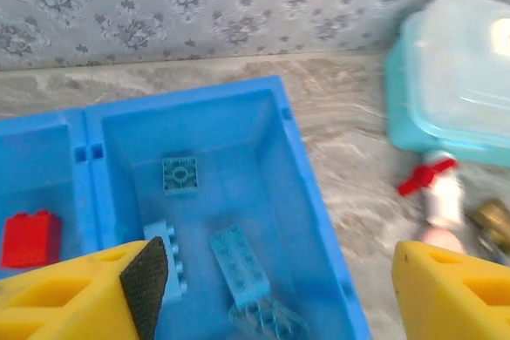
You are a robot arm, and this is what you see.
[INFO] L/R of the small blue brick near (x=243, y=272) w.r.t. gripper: left
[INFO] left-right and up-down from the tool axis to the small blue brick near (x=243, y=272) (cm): left: 2.7, down: 16.0
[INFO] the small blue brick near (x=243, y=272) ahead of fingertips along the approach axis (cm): 13.9
